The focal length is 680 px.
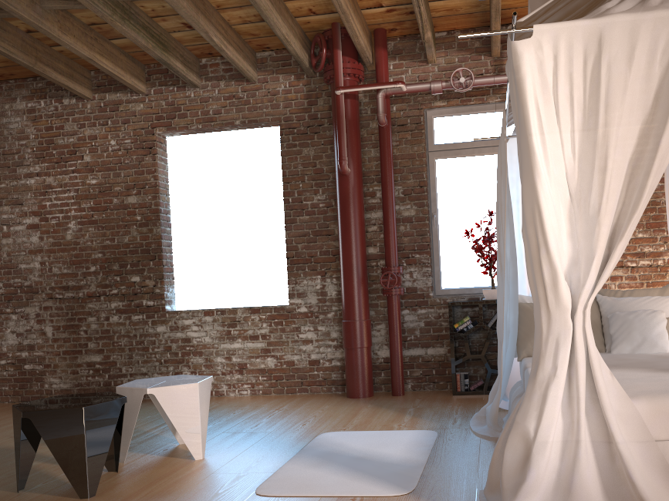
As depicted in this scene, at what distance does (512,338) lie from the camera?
14.8 ft

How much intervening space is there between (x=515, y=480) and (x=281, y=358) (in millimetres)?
4139

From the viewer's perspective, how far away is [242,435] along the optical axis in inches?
195

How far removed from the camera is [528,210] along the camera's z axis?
2.86 meters

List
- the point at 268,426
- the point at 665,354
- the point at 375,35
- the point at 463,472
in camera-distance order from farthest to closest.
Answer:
the point at 375,35 > the point at 268,426 > the point at 665,354 > the point at 463,472

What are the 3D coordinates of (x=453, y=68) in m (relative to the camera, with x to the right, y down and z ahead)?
(1.11, -1.70, 6.43)

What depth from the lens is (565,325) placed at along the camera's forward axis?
276 centimetres

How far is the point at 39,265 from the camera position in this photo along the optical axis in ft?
24.1

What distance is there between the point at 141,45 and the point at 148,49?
9 centimetres

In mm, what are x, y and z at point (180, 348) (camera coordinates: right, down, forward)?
(-1546, 996, 6949)

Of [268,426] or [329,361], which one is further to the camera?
[329,361]

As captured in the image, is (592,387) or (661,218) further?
(661,218)

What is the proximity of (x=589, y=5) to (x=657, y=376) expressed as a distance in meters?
1.87

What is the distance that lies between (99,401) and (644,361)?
3.14 m

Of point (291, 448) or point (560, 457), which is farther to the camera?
point (291, 448)

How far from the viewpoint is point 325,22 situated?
6.22m

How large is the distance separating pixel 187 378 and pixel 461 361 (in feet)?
8.37

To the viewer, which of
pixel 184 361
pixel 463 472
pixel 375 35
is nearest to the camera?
pixel 463 472

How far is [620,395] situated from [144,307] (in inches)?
208

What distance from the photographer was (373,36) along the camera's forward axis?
6.54 meters

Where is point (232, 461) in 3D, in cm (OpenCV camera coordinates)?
(-62, 131, 420)

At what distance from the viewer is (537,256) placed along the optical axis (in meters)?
2.84

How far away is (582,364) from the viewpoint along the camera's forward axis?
8.99 feet
